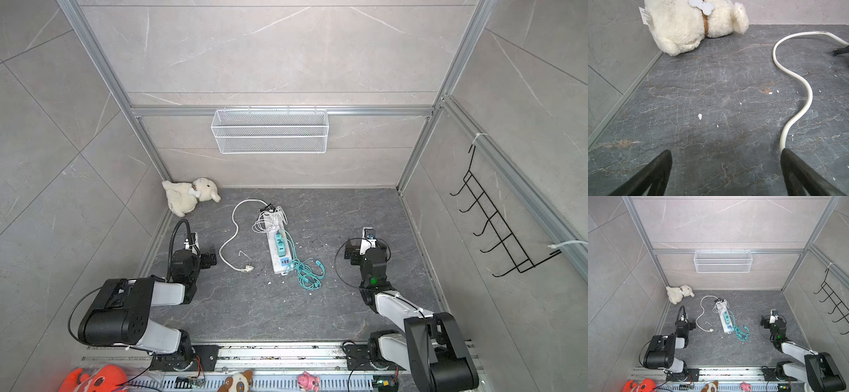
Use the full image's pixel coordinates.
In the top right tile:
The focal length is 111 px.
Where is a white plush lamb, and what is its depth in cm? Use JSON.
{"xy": [691, 25], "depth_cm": 24.4}
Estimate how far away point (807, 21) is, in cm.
36.8
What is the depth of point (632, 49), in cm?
29.9
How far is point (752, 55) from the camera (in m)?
0.27
